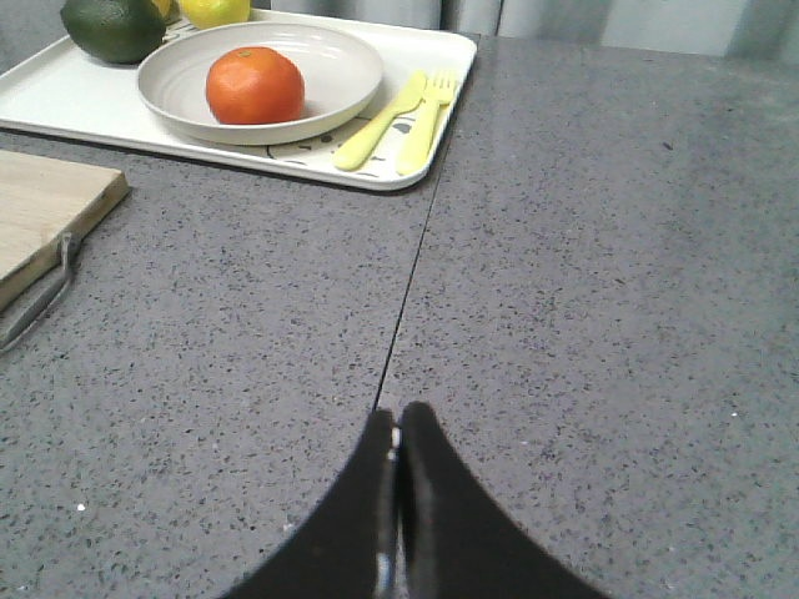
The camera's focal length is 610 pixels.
Turning the image 90 degrees clockwise, in which half would the orange seen at (254,84) land, bottom or top?

top

If the camera turned toward the orange seen at (254,84) and badly overshot, from which edge of the view would the orange seen at (254,84) leave, right or left?

right

